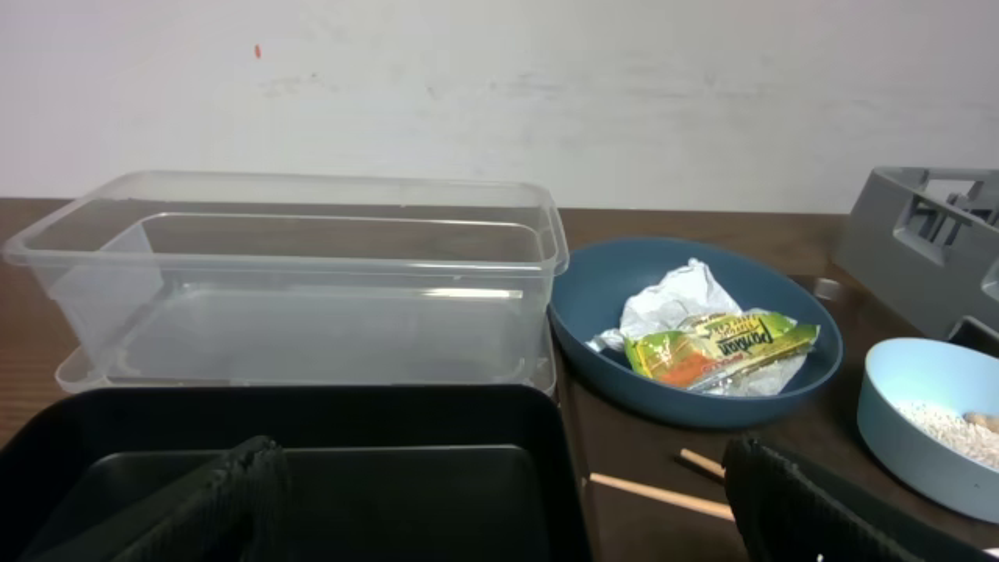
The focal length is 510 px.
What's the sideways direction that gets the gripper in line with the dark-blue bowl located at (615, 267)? right
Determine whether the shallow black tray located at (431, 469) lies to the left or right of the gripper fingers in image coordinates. left
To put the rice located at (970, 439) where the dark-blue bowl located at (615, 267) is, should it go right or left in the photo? left
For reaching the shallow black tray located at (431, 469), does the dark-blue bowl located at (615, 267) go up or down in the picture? down
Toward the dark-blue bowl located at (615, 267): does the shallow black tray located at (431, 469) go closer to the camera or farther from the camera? farther
